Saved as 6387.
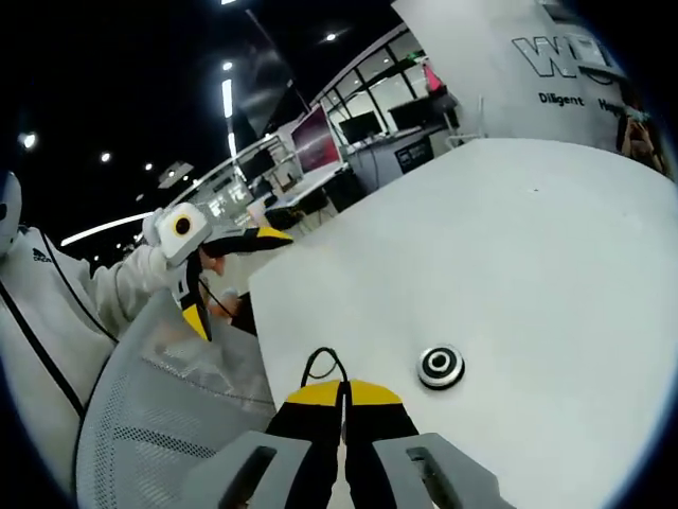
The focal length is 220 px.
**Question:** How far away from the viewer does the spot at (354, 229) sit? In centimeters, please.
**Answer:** 52.2

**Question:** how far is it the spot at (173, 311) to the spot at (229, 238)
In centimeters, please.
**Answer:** 15.7

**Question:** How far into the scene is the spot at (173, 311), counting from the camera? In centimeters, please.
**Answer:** 27.5

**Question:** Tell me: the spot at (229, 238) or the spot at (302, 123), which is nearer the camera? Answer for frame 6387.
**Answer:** spot at (229, 238)

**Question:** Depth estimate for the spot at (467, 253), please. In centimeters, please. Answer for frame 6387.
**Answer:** 28.4

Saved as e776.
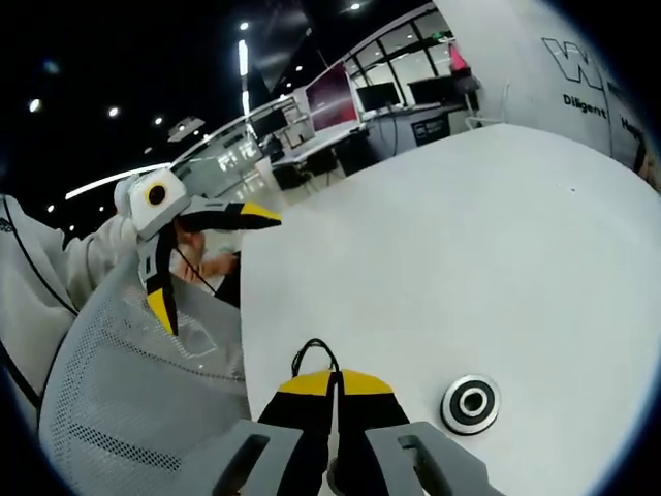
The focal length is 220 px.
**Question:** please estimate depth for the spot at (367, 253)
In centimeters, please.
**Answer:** 28.0

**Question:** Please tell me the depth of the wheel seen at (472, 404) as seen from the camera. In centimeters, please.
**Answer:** 9.4

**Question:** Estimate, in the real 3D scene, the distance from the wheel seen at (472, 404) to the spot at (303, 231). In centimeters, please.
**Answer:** 36.9

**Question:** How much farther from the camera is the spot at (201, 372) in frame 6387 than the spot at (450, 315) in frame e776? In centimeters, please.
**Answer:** 10.0

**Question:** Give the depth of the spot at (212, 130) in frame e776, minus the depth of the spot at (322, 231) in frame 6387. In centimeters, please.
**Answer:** 334.6

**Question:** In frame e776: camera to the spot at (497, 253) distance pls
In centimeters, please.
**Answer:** 19.3

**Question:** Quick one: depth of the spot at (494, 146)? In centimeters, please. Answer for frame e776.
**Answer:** 42.6

